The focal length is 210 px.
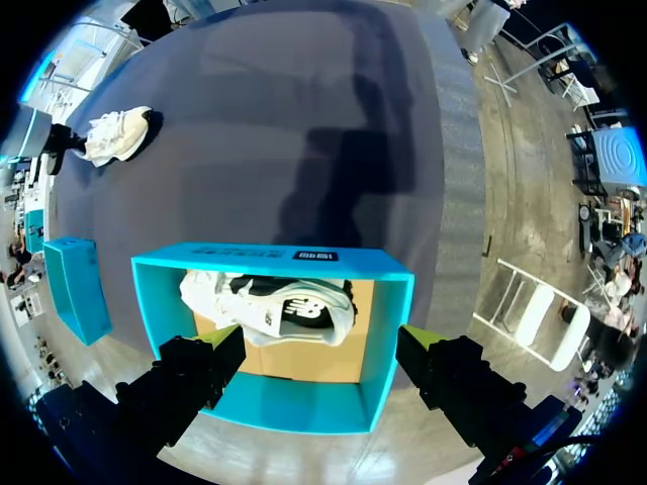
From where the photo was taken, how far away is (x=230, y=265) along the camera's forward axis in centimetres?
21.6

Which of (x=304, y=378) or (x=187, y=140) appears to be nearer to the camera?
(x=187, y=140)

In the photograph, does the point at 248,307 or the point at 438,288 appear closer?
the point at 248,307

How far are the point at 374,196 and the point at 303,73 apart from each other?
26.6 cm

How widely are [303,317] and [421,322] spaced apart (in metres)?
0.231

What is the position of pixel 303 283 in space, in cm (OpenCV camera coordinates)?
(-2.4, 4.8, 28.0)

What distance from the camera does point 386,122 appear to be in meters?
0.310

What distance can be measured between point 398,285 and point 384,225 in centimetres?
13.1

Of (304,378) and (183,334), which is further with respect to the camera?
(304,378)

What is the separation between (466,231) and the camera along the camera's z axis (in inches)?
13.34

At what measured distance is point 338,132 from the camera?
31.5 cm

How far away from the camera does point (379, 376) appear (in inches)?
10.53

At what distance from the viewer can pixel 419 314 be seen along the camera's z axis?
1.193 ft

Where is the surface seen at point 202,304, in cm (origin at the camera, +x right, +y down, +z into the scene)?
(-17.8, 8.5, 27.6)

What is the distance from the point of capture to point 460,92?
0.287m

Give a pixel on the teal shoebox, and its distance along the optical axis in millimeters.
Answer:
(389, 304), 263 millimeters

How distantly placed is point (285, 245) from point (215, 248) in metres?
0.114

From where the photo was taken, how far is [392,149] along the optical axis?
12.51 inches
